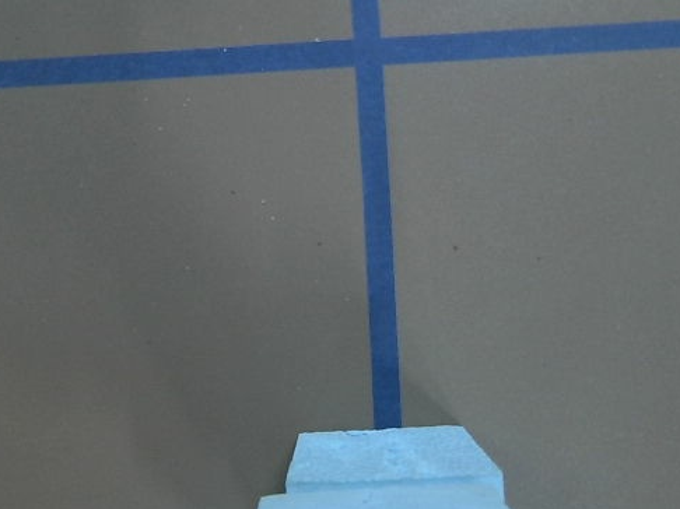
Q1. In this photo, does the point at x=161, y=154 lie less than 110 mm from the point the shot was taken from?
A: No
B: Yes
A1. A

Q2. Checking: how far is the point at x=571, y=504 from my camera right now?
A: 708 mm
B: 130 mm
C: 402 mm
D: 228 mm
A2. D

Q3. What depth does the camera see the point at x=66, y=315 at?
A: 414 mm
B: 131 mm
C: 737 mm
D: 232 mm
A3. D

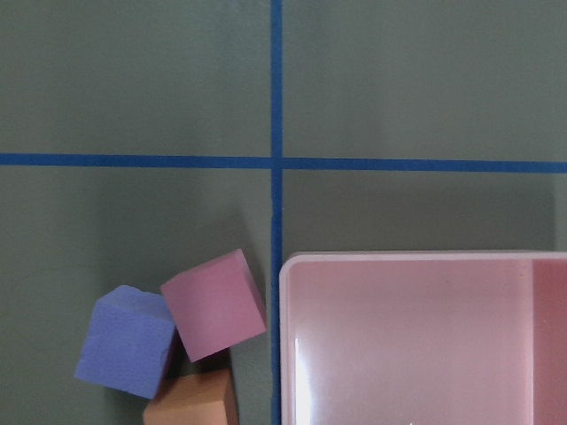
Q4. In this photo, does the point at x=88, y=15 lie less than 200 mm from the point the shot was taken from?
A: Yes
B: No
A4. B

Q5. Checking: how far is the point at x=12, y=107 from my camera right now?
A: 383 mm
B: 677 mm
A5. A

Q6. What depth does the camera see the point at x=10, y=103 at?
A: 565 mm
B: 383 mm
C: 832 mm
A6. B

